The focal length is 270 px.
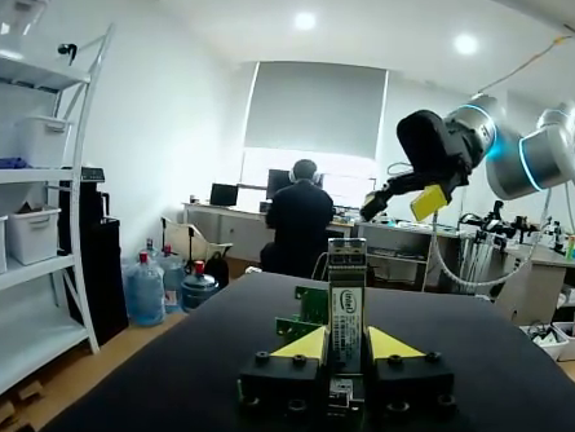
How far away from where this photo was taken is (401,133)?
0.351m

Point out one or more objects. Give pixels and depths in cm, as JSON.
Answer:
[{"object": "optical module", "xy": [346, 298], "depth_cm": 11.2}]

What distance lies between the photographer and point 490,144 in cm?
34.5

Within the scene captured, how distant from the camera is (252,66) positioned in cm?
321.8

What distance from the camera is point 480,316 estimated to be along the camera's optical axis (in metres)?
0.490

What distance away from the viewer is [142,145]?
6.849 ft

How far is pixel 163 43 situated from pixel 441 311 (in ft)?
9.010

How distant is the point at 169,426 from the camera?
0.202m

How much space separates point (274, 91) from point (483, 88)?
2572mm

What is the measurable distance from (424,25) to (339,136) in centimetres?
158.4

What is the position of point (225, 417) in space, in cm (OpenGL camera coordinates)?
(-8.1, -21.4, -23.4)

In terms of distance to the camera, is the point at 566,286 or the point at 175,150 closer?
the point at 566,286

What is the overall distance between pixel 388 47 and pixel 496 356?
281.4cm

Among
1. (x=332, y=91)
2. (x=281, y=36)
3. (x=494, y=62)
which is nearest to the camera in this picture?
(x=494, y=62)

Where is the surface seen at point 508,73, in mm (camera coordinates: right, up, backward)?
(2128, 1535, -1793)

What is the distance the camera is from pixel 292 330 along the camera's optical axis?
0.624ft

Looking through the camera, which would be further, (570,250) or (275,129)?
(275,129)

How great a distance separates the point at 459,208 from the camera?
258.5 centimetres
